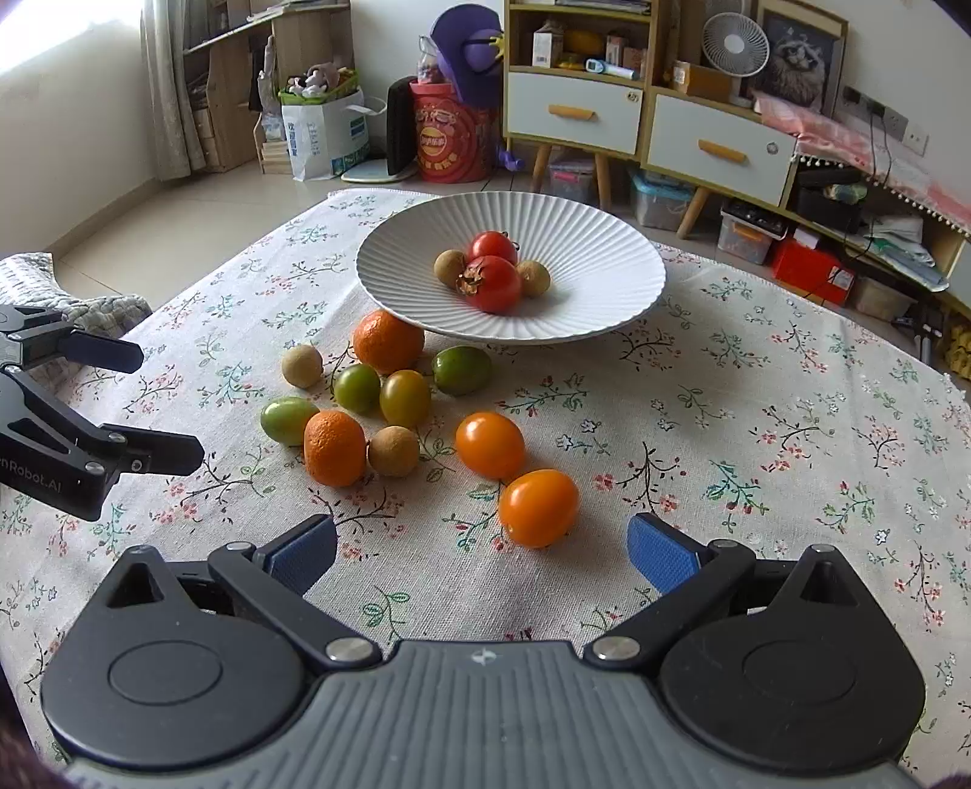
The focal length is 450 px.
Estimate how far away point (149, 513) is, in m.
0.200
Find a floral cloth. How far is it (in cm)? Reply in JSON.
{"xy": [743, 412], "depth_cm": 24.8}
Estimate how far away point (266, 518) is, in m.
0.206
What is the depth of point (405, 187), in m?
1.294
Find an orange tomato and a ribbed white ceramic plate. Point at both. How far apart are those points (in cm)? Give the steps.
Orange tomato: pixel (537, 508), depth: about 18.2 cm
Ribbed white ceramic plate: pixel (605, 269), depth: about 30.3 cm
Difference in the image plane: about 15.5 cm
Depth difference = 30.3 - 18.2 = 12.1 cm
Distance = sqrt(difference in the image plane^2 + depth difference^2) = sqrt(15.5^2 + 12.1^2) = 19.7 cm
